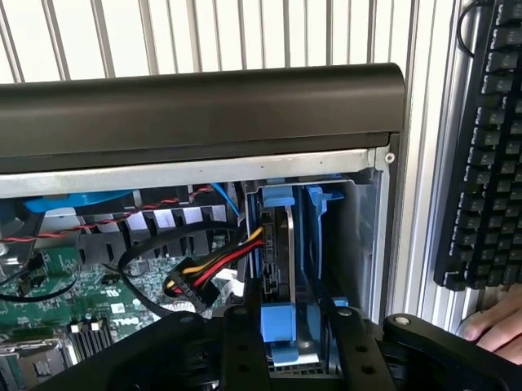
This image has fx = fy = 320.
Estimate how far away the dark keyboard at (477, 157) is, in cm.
33.7
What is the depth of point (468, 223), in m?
0.330
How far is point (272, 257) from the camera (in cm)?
17.7
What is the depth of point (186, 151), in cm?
14.7
